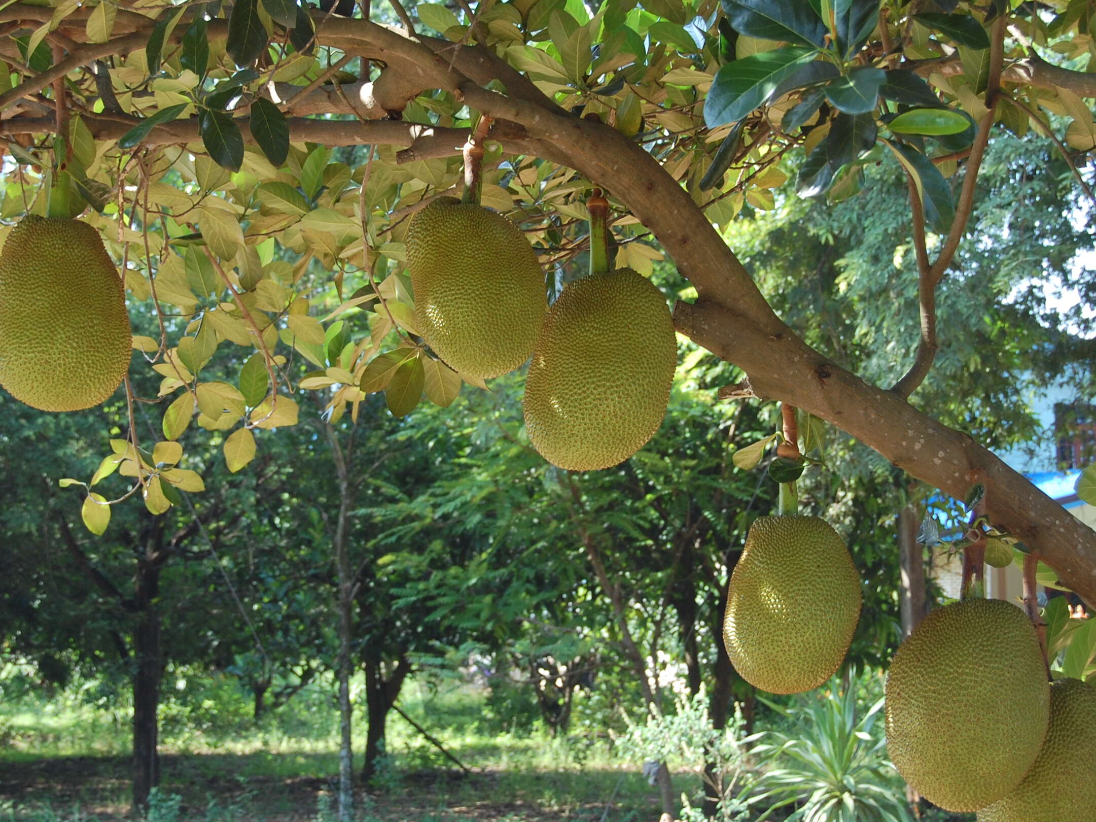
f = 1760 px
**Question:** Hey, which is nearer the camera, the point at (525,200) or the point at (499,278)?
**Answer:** the point at (499,278)

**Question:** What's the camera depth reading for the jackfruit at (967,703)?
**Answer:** 2.66 m

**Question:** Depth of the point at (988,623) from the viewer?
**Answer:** 2.70 m

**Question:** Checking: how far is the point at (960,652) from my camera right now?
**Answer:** 2.69 m

